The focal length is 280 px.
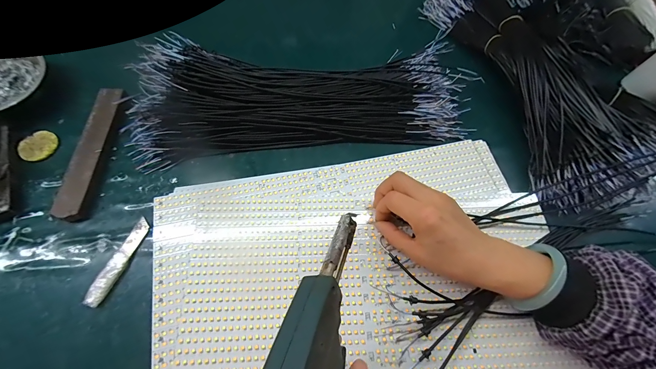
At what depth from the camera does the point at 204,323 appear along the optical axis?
28.1 cm

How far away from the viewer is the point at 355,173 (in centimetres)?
36.5

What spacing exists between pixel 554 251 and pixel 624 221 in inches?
8.44

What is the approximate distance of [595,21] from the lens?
52.5 cm

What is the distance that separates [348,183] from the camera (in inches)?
14.09

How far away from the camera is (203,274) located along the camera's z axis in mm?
299

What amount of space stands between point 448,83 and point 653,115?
1.021ft

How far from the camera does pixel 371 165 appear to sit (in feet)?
1.218

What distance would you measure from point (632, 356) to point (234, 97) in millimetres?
490

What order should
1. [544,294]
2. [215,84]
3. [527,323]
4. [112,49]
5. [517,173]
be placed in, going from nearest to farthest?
[544,294] → [527,323] → [215,84] → [517,173] → [112,49]

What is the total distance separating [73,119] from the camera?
1.389 feet

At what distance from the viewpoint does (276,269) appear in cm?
30.7

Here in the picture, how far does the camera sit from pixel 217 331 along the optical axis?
0.912 ft

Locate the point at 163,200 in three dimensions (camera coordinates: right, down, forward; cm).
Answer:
(-19.5, 1.8, 33.2)

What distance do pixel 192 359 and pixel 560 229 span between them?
42.9 centimetres

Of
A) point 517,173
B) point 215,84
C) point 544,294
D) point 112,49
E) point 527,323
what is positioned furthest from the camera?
point 112,49

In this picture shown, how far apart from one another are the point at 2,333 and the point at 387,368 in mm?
405

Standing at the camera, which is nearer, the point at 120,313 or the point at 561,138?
the point at 120,313

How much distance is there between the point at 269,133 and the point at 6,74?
42.0 centimetres

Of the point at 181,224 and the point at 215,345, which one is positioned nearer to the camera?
the point at 215,345

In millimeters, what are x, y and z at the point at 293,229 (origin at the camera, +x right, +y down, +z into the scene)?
(-40, 52, 327)

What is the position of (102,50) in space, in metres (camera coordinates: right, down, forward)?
(-0.403, -0.239, 0.500)

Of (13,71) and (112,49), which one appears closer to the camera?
(13,71)
